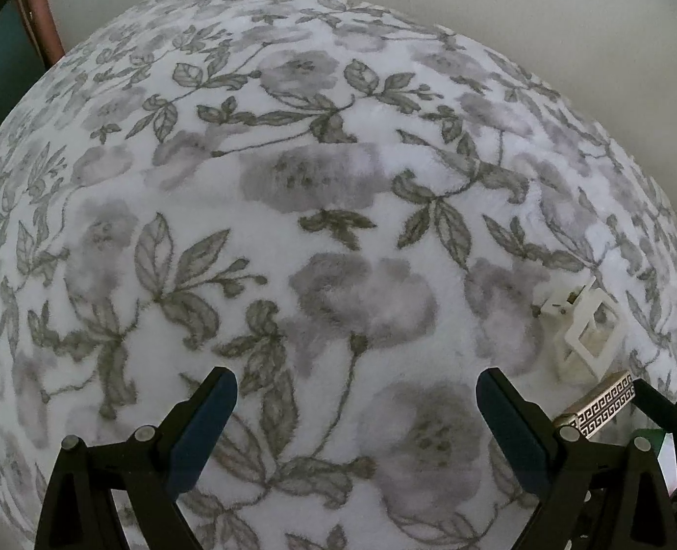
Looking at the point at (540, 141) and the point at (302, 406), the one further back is the point at (540, 141).
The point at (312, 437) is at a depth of 4.6in.
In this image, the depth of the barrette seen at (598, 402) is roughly 4.4in.
